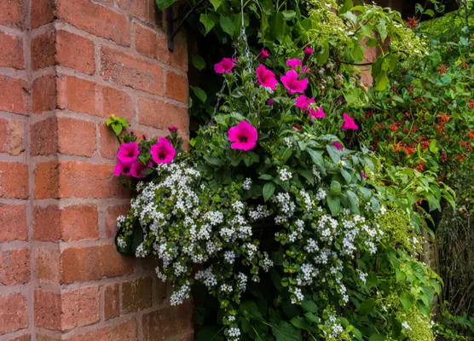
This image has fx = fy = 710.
What's the range from the camera to the brick at (x=77, y=181)? Reply in plain English.
The depth of the brick at (x=77, y=181) is 4.3 ft.
What's the range from the camera to the pink petunia flower at (x=243, y=136)? Reply in plain English.
The depth of the pink petunia flower at (x=243, y=136) is 4.4 ft.
What's the range from the camera to the point at (x=129, y=278)? Reply in plain English.
The depth of the point at (x=129, y=278) is 4.6 ft.
